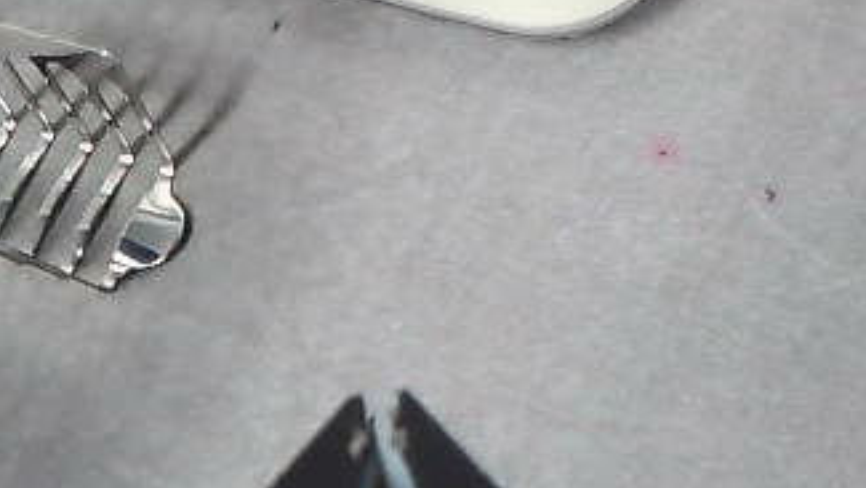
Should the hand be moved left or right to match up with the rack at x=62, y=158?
left
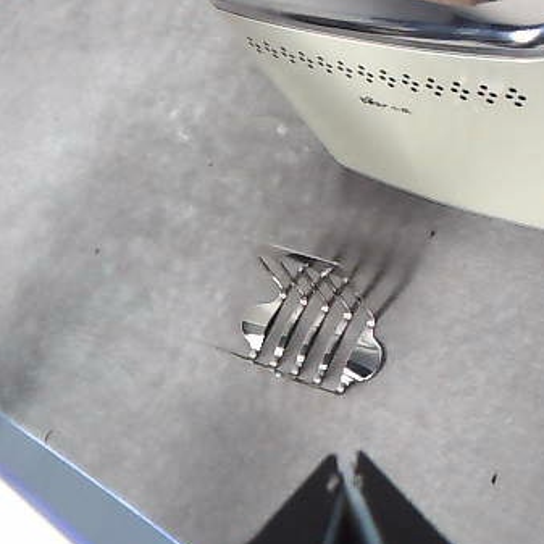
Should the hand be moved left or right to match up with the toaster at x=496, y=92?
right
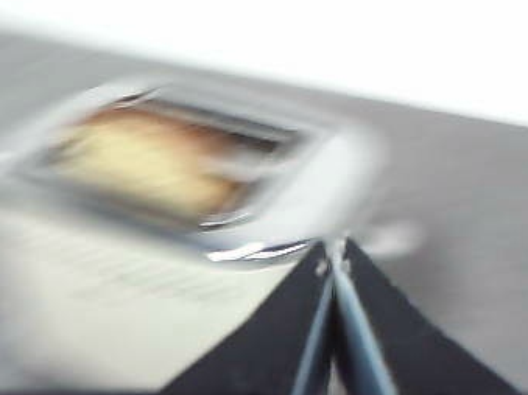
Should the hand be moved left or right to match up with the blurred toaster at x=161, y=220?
left
